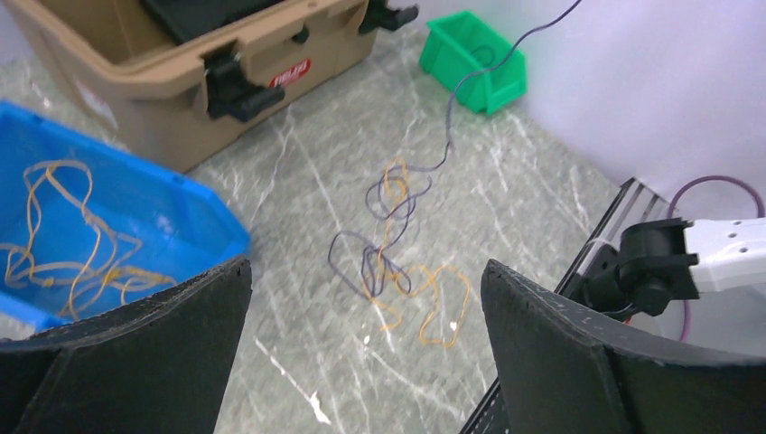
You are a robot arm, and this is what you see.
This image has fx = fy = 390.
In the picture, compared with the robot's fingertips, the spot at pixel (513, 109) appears higher.
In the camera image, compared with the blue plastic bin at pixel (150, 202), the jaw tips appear lower.
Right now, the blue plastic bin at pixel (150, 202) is 32.6 cm from the gripper tips.
